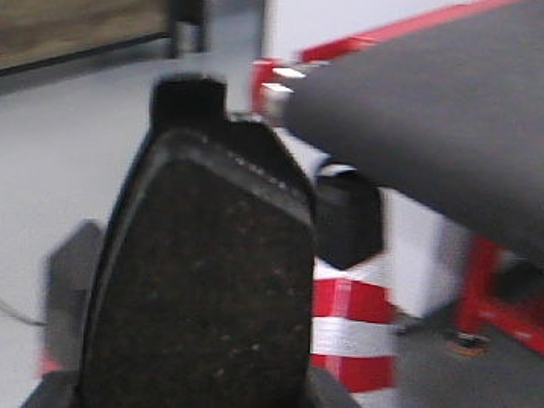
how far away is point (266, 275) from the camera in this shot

~0.113 metres.

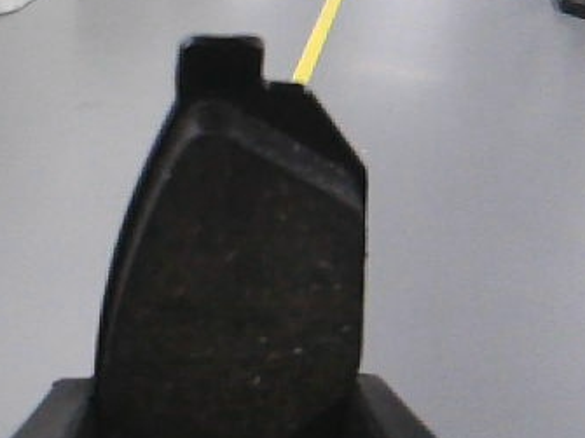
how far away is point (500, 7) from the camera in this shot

~3.389 metres.

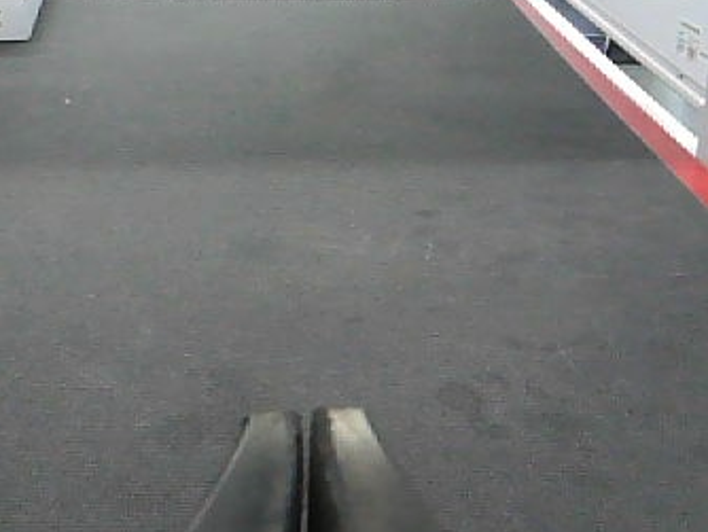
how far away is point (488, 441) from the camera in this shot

~0.441 metres.

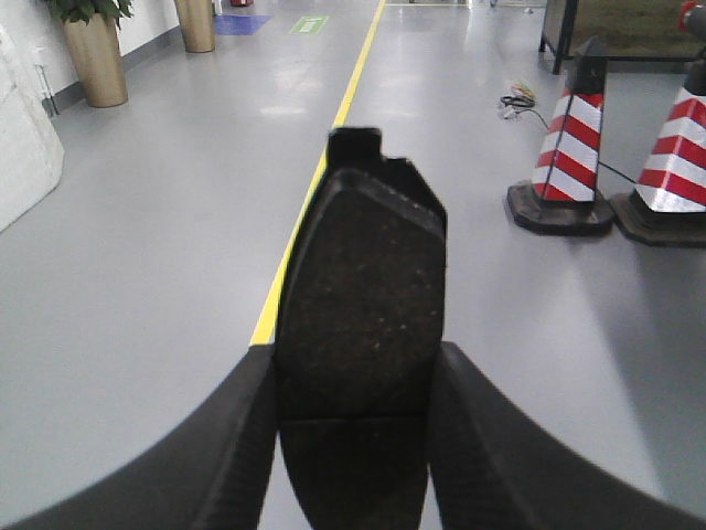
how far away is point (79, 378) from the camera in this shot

~1.486 metres.

